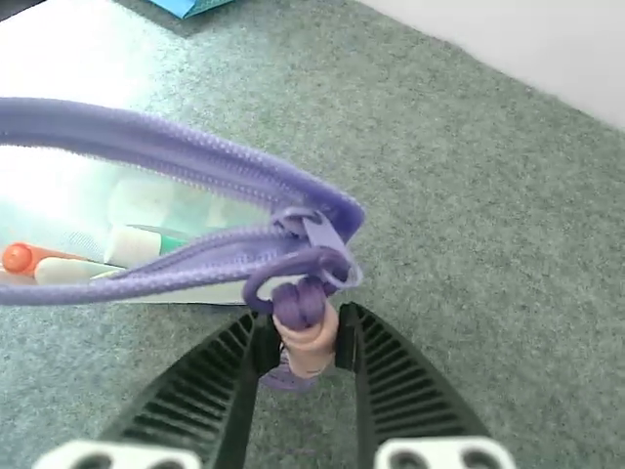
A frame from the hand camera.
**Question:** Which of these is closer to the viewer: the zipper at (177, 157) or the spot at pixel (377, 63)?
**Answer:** zipper at (177, 157)

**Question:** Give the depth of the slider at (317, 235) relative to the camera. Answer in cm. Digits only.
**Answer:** 10.4

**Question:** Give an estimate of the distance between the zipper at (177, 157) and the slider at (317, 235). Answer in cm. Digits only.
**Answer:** 3.7

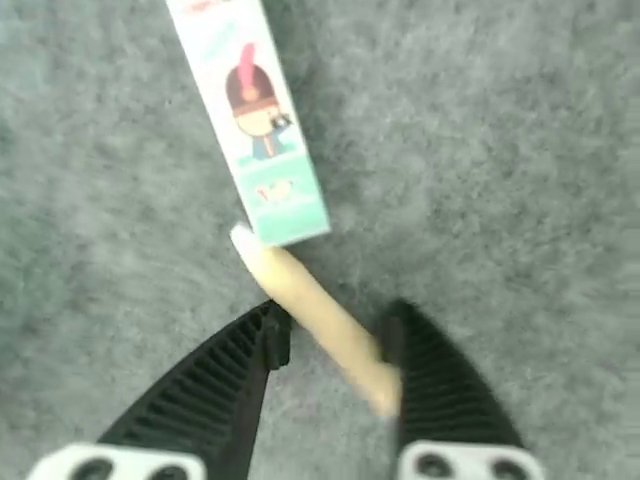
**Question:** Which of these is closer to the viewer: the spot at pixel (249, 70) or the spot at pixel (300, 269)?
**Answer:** spot at pixel (249, 70)

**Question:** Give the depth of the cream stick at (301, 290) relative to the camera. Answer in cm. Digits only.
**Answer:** 10.9

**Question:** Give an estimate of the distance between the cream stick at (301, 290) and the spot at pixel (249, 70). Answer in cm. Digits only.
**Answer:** 5.1

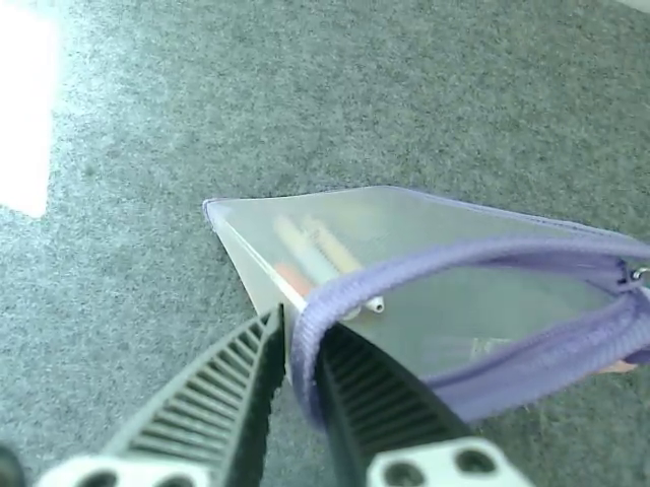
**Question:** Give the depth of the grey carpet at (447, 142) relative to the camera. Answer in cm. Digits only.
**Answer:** 34.5

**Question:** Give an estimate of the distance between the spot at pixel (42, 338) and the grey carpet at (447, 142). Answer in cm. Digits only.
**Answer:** 29.8

